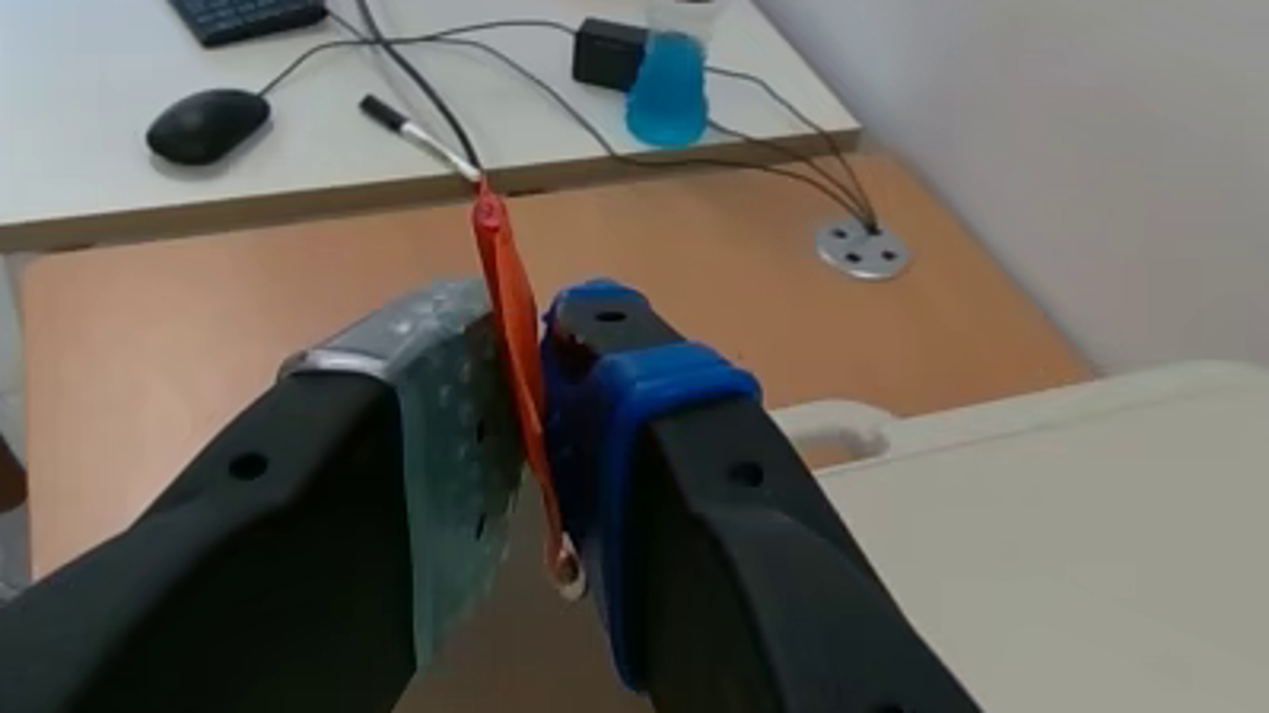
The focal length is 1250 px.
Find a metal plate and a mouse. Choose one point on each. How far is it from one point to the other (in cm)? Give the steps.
Metal plate: pixel (873, 259), depth ≈ 94.0 cm
Mouse: pixel (208, 125), depth ≈ 90.4 cm
Offset in the image plane ≈ 49.9 cm
Depth offset = 94.0 − 90.4 = 3.6 cm
Straight-line distance = √(offset in the image plane² + depth offset²) = √(49.9² + 3.6²) = 50.0 cm
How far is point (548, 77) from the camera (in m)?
1.050
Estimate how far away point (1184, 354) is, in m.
0.803
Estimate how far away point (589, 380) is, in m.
0.111
